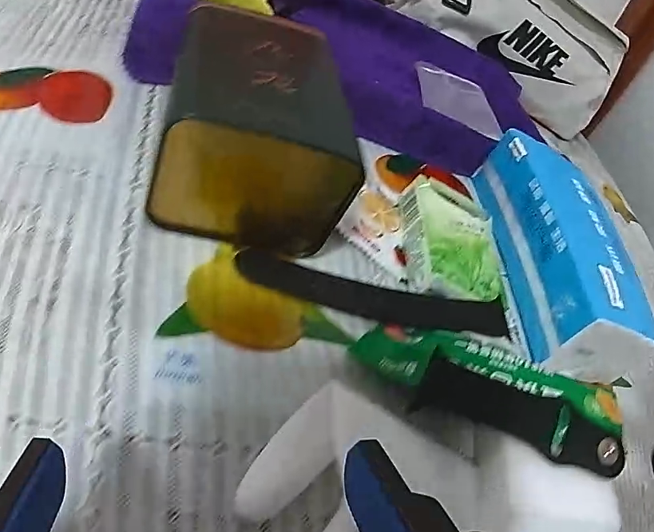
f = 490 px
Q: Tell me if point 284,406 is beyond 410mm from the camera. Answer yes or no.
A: No
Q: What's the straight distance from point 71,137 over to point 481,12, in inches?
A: My estimate is 17.5in.
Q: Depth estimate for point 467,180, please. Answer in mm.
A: The camera is 360mm from point 467,180.
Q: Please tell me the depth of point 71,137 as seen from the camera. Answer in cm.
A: Depth: 21.4cm.
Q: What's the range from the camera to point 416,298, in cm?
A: Close to 23.8cm.
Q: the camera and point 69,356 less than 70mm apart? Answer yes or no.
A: No
